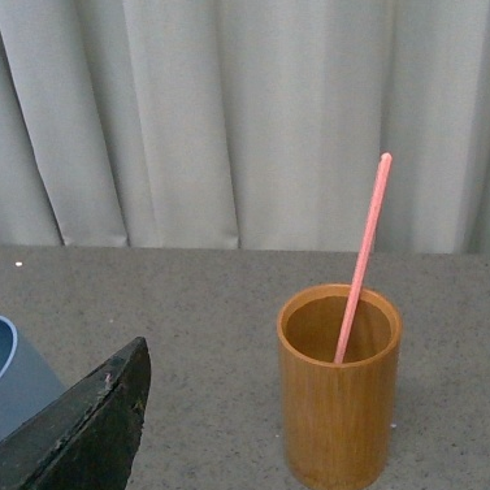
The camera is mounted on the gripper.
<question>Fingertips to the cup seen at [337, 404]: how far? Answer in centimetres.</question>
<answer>23.8 cm</answer>
